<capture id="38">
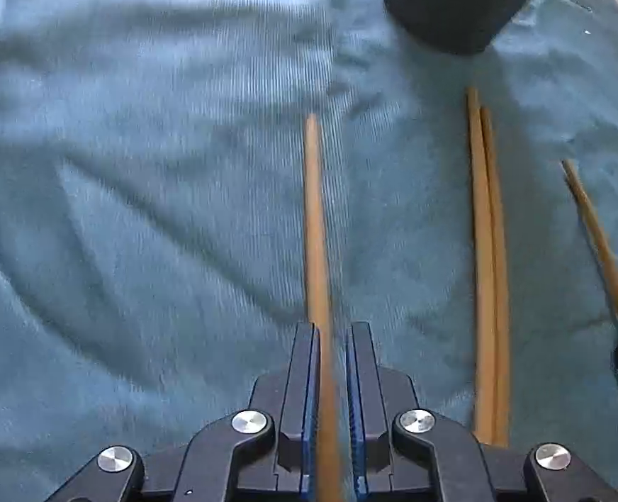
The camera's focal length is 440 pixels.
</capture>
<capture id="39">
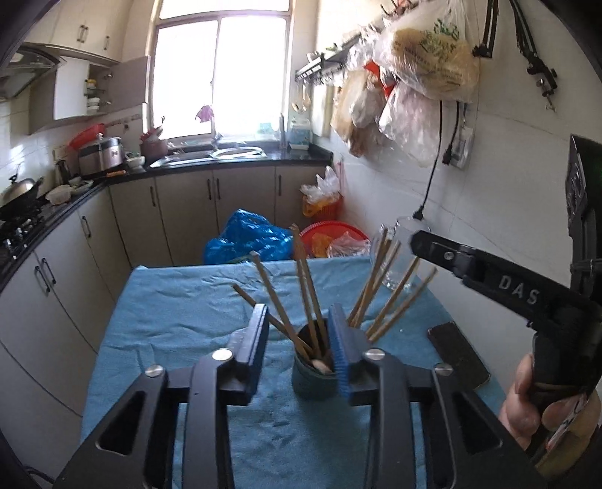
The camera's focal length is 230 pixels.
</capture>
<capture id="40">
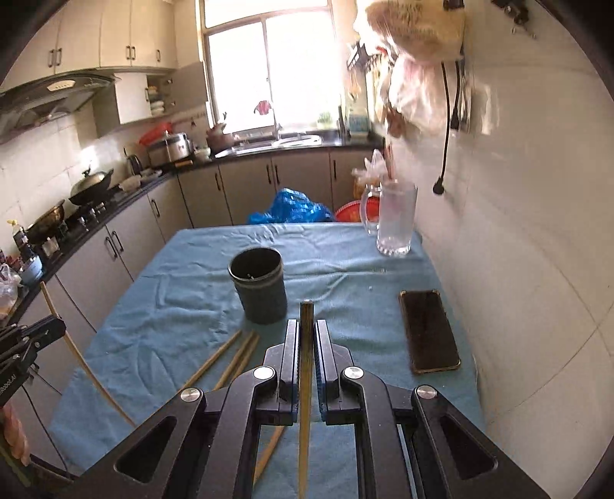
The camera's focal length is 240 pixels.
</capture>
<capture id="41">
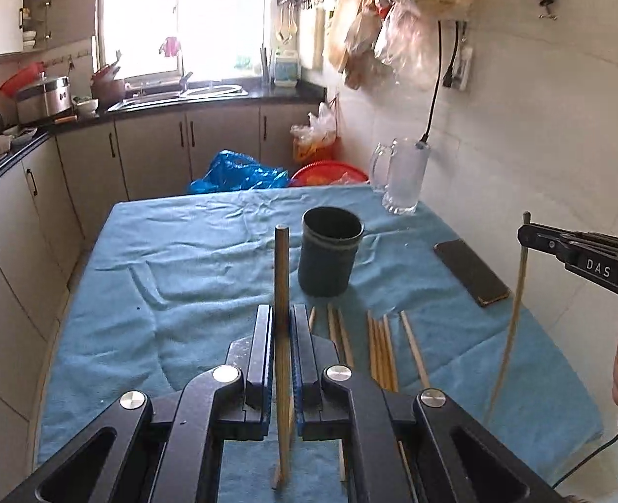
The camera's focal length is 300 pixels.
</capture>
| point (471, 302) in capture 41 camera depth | 438 mm. |
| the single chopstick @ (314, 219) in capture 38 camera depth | 163 mm. |
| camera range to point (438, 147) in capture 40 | 575 mm. |
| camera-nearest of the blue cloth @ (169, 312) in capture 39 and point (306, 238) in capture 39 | The blue cloth @ (169, 312) in capture 39. |
